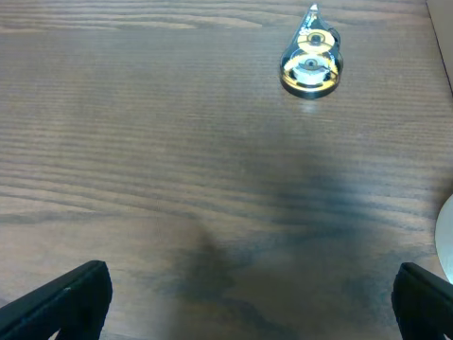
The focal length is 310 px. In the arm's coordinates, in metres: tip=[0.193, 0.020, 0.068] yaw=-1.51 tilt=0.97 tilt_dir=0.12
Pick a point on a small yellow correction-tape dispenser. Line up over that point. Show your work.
Small yellow correction-tape dispenser: pixel (311, 64)
Spot straight below the gripper: (260, 305)
Gap right in the picture ≈ 0.041 m
Gap up in the picture ≈ 0.161 m
Picture right, in the arm's axes = (cos(yaw), sin(yaw)) = (cos(-1.51), sin(-1.51)) = (0.061, -0.998)
Picture up, in the arm's axes = (-sin(yaw), cos(yaw)) = (0.998, 0.061)
Move = gap right × picture right + gap up × picture up = 0.041 × (0.061, -0.998) + 0.161 × (0.998, 0.061) = (0.163, -0.031) m
Goal = tip + move = (0.193, 0.020) + (0.163, -0.031) = (0.356, -0.011) m
Distance to move = √(0.163² + (-0.031)²) = 0.166 m
Already lined up (within 0.02 m)? 0.166 ≥ 0.02, so no
